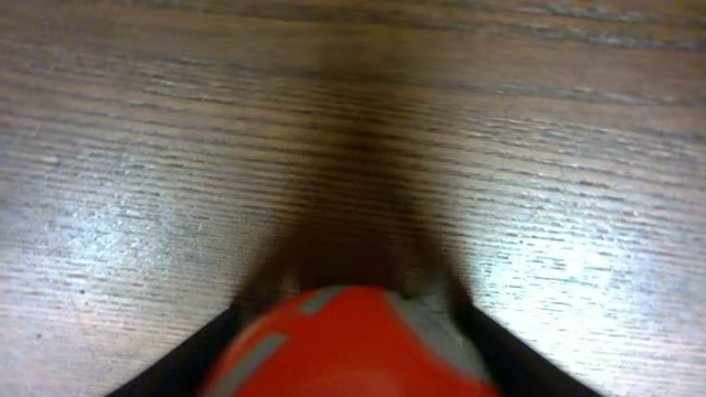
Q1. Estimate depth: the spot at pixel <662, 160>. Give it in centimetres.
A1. about 8 centimetres

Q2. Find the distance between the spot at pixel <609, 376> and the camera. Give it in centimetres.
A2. about 11 centimetres

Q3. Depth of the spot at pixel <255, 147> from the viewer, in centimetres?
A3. about 8 centimetres

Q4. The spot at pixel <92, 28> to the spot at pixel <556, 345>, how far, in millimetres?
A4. about 135 millimetres

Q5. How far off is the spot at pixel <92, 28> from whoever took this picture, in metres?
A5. about 0.07 metres

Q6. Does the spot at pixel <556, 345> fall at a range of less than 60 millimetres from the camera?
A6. no

